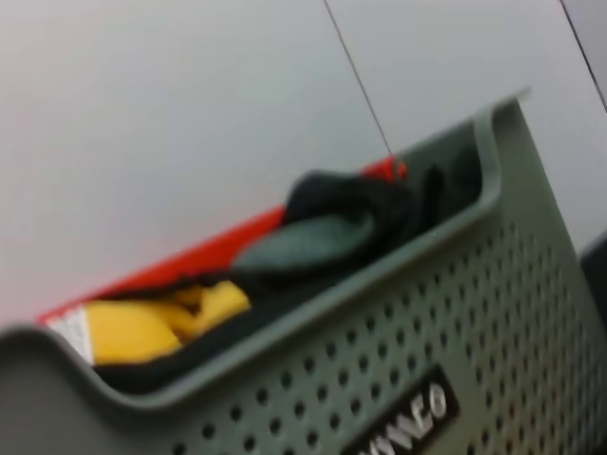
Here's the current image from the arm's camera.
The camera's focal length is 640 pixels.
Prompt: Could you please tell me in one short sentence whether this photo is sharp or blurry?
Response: The photo is rather blurry.

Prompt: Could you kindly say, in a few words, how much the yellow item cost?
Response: Sorry, I can't tell.

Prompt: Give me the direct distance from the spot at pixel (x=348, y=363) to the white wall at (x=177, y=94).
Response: approx. 31.2 cm

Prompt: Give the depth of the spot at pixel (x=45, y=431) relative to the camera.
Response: approx. 17.8 cm

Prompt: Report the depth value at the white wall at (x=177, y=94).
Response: approx. 48.2 cm

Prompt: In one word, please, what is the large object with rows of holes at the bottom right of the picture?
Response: Basket

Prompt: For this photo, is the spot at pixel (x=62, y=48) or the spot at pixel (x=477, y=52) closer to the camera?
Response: the spot at pixel (x=62, y=48)

